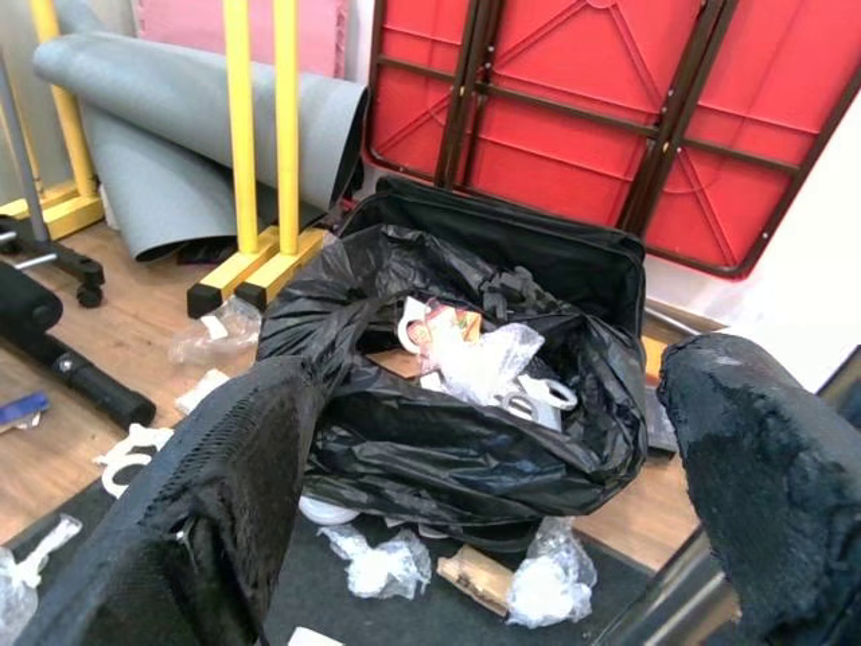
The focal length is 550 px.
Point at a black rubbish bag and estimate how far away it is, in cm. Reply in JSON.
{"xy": [401, 451], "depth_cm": 70.0}
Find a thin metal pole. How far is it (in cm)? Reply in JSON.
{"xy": [24, 168], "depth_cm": 99.0}
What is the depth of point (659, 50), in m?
0.952
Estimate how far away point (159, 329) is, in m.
1.025
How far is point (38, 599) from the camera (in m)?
0.600
